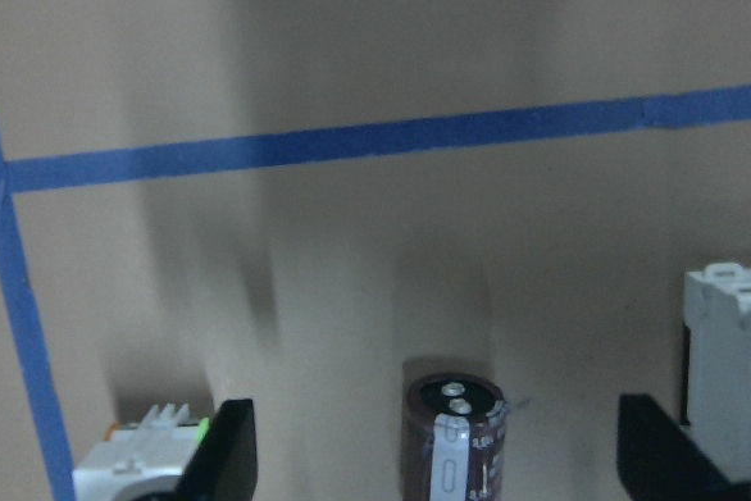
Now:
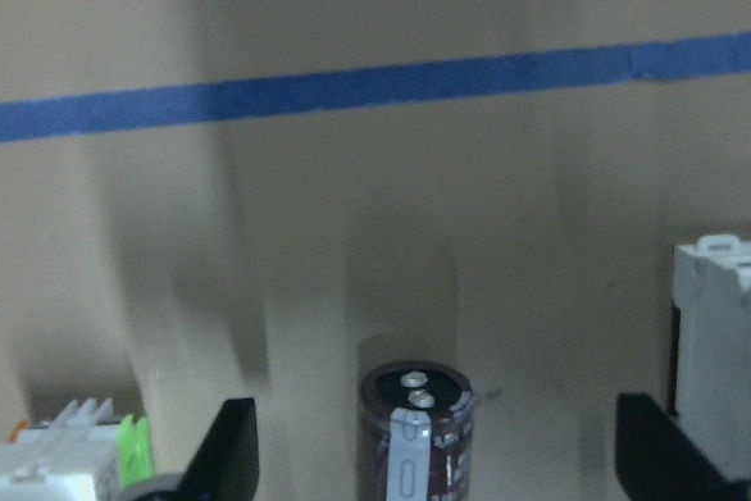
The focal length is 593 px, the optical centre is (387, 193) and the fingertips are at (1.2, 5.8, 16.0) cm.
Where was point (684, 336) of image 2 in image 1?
[694, 353]
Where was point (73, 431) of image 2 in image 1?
[158, 431]
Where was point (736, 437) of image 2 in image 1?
[739, 444]
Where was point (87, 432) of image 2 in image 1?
[171, 432]
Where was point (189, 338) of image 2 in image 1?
[256, 353]
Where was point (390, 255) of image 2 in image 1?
[431, 281]
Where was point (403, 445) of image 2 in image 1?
[446, 446]
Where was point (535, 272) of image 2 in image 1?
[560, 296]
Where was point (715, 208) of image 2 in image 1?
[721, 238]
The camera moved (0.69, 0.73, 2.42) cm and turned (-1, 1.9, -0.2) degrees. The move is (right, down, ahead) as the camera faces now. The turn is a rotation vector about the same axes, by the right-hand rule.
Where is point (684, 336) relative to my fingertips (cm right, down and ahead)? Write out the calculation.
In image 1: (694, 353)
Lens distortion: small
With the camera's turn undone = (694, 353) rotated by (1, -1.9, 0.2) degrees = (668, 340)
Shift in x = 668 - 684 = -16 px
Pixels from centre = 668 - 387 = 281 px
Depth = (focal length · move right - pixels from centre · move ahead) / shift = (593 · 0.69 - 281 · 2.42) / (-16) = (409.17 - 680.02) / (-16) = -270.85 / (-16) = 16.9 cm
Right of the camera = (x - centre x) · depth / focal length = (684 - 387) · 16.9 / 593 = 8.5 cm
Down from the camera = (y - centre y) · depth / focal length = (336 - 193) · 16.9 / 593 = 4.1 cm
From the fingertips = (right, down, depth) - fingertips = (8.5, 4.1, 16.9) - (1.2, 5.8, 16.0) = (7.3, -1.7, 0.9) cm
Between the fingers? no
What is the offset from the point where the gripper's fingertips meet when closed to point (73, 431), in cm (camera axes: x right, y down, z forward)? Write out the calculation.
In image 1: (158, 431)
Lens distortion: small
With the camera's turn undone = (158, 431) rotated by (1, -1.9, 0.2) degrees = (136, 421)
Shift in x = 136 - 73 = 63 px
Pixels from centre = 136 - 387 = -251 px
Depth = (focal length · move right - pixels from centre · move ahead) / shift = (593 · 0.69 - (-251) · 2.42) / 63 = (409.17 - (-607.42)) / 63 = 1016.59 / 63 = 16.1 cm
Right of the camera = (x - centre x) · depth / focal length = (73 - 387) · 16.1 / 593 = -8.5 cm
Down from the camera = (y - centre y) · depth / focal length = (431 - 193) · 16.1 / 593 = 6.5 cm
From the fingertips = (right, down, depth) - fingertips = (-8.5, 6.5, 16.1) - (1.2, 5.8, 16.0) = (-9.7, 0.7, 0.1) cm
Between the fingers? no
